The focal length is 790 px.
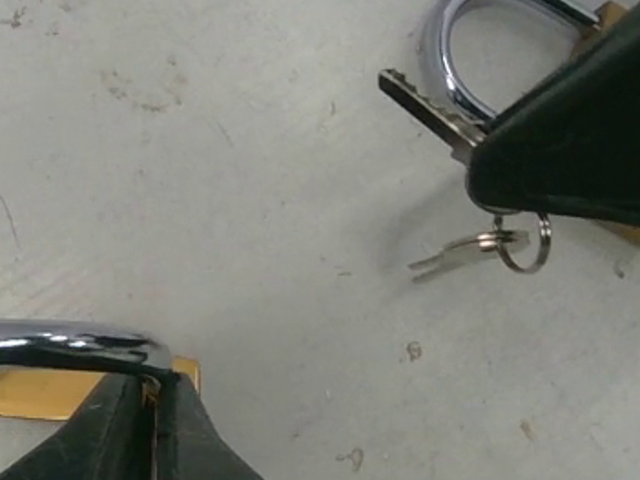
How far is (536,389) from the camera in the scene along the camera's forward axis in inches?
10.03

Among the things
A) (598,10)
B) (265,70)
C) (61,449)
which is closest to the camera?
(61,449)

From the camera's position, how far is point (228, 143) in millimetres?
237

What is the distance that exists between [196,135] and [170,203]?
0.02m

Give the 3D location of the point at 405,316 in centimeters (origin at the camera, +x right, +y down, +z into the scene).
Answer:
(2.5, 2.3, 24.5)

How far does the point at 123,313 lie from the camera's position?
21.5cm

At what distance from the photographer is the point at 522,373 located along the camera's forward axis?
254 millimetres

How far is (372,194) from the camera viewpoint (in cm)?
25.0

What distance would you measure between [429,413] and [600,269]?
7.7cm

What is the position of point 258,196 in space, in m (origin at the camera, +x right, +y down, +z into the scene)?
(-0.019, -0.013, 0.237)

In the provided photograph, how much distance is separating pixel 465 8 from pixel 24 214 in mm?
158

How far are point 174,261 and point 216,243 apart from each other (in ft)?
0.04

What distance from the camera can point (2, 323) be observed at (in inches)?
7.70

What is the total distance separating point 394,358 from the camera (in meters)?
0.24

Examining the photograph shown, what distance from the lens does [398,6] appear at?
267 mm

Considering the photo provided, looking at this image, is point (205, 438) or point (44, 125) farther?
point (44, 125)

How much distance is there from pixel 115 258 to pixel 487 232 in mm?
115

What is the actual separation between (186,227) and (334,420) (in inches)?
2.78

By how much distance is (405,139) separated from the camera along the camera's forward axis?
0.845ft

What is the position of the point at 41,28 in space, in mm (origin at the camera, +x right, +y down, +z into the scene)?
(-82, -62, 225)

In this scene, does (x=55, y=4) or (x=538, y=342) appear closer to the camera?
(x=55, y=4)

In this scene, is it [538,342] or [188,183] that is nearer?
[188,183]

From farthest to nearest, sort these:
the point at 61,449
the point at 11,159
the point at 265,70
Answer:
1. the point at 265,70
2. the point at 11,159
3. the point at 61,449
